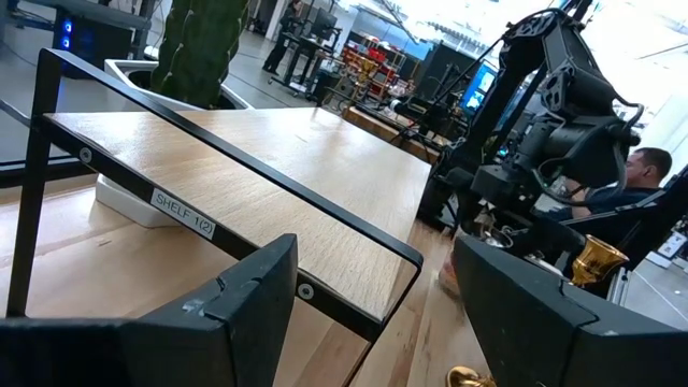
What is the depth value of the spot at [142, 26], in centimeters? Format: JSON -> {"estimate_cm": 213.6}
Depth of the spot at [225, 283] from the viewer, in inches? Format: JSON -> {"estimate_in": 2.8}
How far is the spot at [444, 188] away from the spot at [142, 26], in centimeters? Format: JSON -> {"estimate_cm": 228.1}
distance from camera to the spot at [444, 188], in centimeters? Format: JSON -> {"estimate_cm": 74.0}
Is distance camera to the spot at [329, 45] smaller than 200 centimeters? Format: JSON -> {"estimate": false}
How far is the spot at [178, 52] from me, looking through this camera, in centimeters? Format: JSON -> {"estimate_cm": 31.5}
